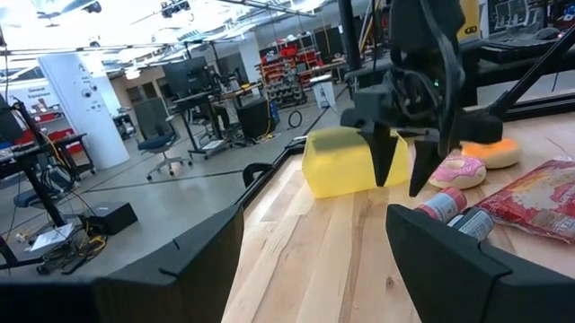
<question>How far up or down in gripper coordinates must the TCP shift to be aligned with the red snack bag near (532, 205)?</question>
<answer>down by 104 millimetres</answer>
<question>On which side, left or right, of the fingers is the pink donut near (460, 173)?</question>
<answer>right</answer>
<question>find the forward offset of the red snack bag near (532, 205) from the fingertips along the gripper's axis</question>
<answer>202 millimetres</answer>
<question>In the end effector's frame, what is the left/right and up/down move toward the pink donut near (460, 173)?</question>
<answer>right by 242 millimetres and down by 105 millimetres</answer>
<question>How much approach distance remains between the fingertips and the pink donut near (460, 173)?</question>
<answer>304 millimetres</answer>
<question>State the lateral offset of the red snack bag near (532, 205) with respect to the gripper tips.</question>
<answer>right by 270 millimetres</answer>
